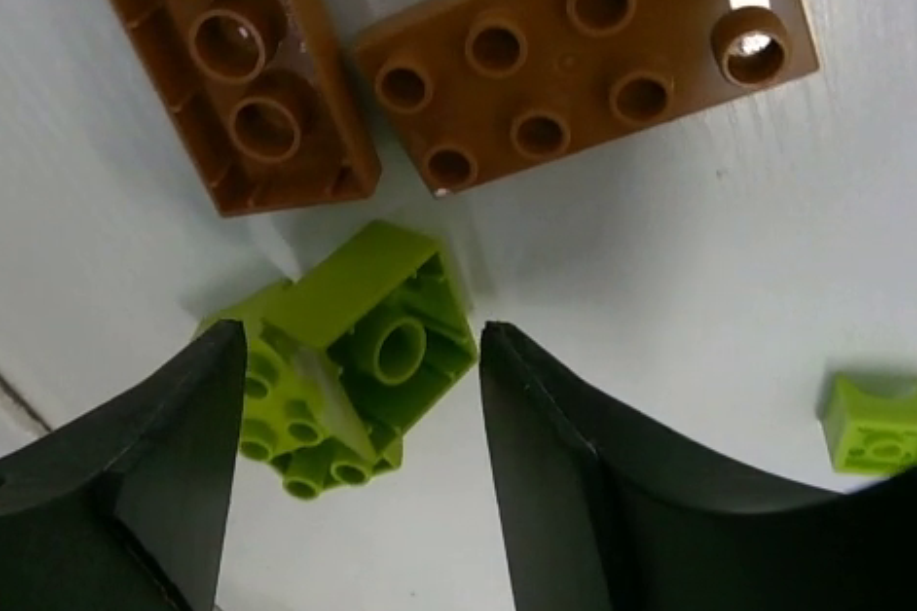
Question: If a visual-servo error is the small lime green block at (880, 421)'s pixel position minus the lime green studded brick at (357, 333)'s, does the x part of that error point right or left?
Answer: Right.

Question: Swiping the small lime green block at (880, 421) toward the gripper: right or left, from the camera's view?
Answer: Left.

